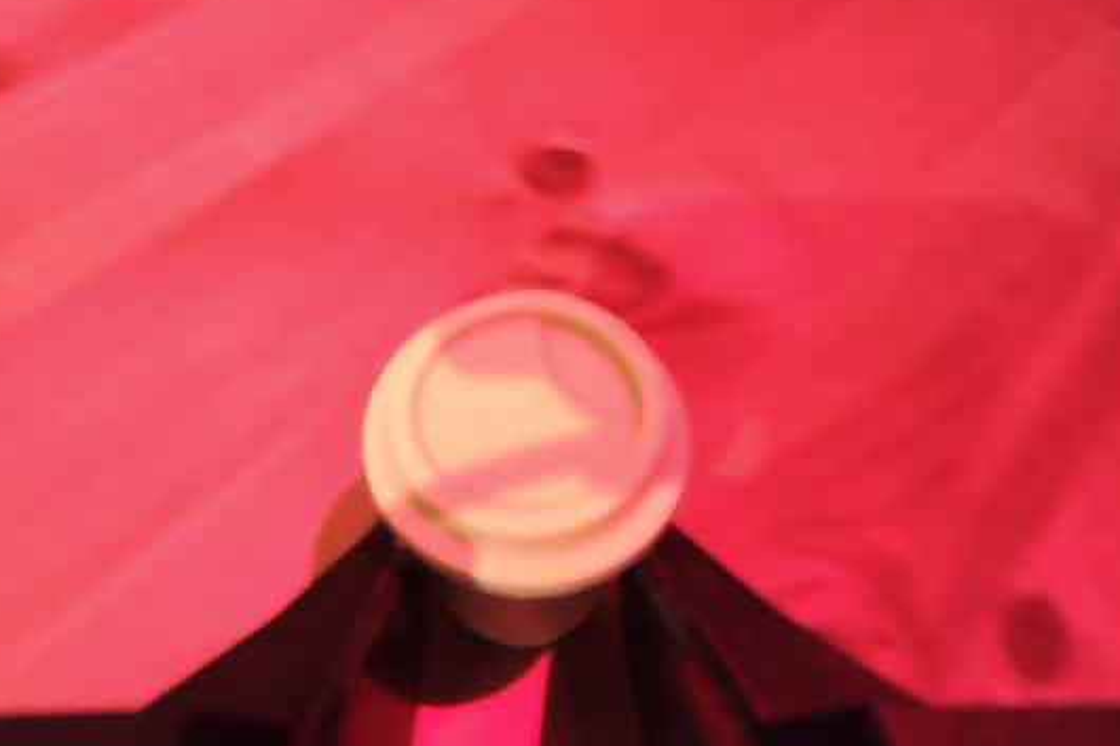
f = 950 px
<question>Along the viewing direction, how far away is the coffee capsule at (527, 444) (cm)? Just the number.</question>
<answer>10.2</answer>
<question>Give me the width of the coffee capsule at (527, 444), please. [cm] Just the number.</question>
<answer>3.4</answer>
